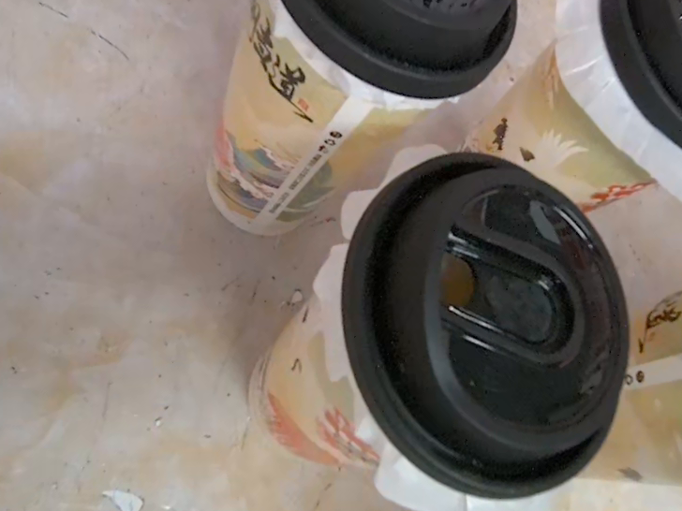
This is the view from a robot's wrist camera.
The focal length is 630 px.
Input: For this image, determine the depth of the point at x=71, y=44.
(a) 0.336 metres
(b) 0.162 metres
(c) 0.696 metres
(d) 1.442 metres
Output: (a) 0.336 metres
Input: So how far is the point at x=554, y=247 from the point at x=71, y=44?
(a) 0.274 metres
(b) 0.128 metres
Output: (a) 0.274 metres
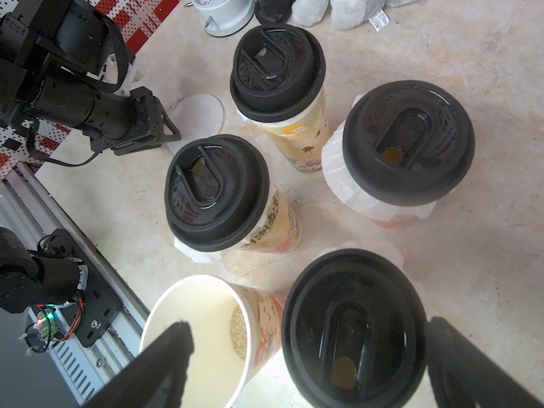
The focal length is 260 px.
Input: For this image, determine the depth of the point at x=533, y=122.
(a) 0.297 metres
(b) 0.164 metres
Output: (a) 0.297 metres
Input: So how far is the point at x=477, y=331 from the point at x=401, y=163?
(a) 0.238 metres
(b) 0.439 metres
Output: (a) 0.238 metres
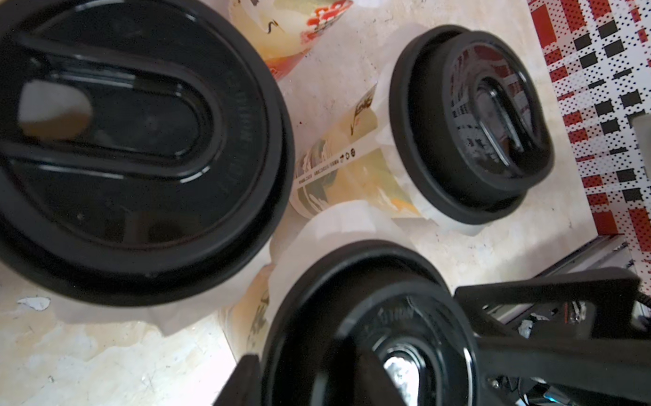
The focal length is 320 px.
Input: For this image, determine the depth of the point at x=4, y=368.
(a) 0.290 metres
(b) 0.079 metres
(c) 0.188 metres
(d) 0.122 metres
Output: (c) 0.188 metres
Input: So how far is the point at x=276, y=148 from the point at x=463, y=357?
(a) 0.089 metres
(b) 0.155 metres
Output: (a) 0.089 metres
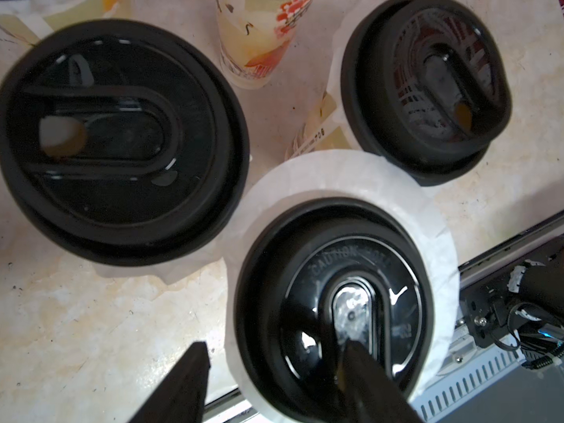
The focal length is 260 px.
Input: For this image, determine the depth of the point at x=148, y=162.
(a) 0.091 metres
(b) 0.334 metres
(c) 0.175 metres
Output: (a) 0.091 metres
Input: So how far is the point at x=145, y=298 from the point at x=549, y=290?
(a) 1.353 metres
(b) 0.766 metres
(c) 0.434 metres
(d) 2.390 metres
Output: (c) 0.434 metres
